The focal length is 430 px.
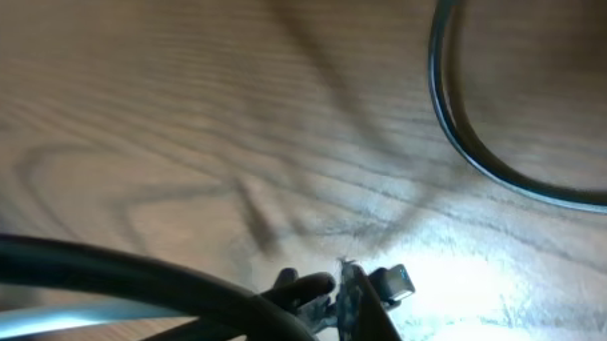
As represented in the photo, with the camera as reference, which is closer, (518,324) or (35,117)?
(518,324)

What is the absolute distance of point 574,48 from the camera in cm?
13.6

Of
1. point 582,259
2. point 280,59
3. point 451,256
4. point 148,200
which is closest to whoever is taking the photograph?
point 582,259

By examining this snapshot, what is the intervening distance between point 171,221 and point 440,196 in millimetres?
153

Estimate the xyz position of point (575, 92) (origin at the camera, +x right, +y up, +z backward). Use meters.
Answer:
(0.089, 0.026, -0.138)

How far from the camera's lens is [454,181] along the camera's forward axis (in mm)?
164

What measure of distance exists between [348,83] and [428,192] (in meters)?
0.055

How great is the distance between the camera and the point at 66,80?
0.905ft

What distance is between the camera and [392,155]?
0.571 feet

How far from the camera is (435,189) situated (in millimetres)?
168

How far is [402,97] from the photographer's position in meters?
0.168

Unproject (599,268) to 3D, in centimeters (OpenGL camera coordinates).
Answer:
(10.0, -3.3, -14.4)

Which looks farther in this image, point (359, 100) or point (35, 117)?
point (35, 117)

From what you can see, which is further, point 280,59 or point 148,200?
point 148,200

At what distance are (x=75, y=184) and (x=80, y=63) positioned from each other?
81 millimetres

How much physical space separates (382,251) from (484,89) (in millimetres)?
77

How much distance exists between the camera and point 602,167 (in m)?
0.138

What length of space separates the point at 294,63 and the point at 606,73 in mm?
116

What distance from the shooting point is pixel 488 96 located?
0.498 ft

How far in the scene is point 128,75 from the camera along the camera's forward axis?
0.802ft

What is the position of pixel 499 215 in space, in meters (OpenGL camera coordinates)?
(0.072, -0.016, -0.157)

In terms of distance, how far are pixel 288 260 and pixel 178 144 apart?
0.284ft

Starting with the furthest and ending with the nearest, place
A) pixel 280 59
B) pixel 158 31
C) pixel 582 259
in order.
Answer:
pixel 158 31, pixel 280 59, pixel 582 259
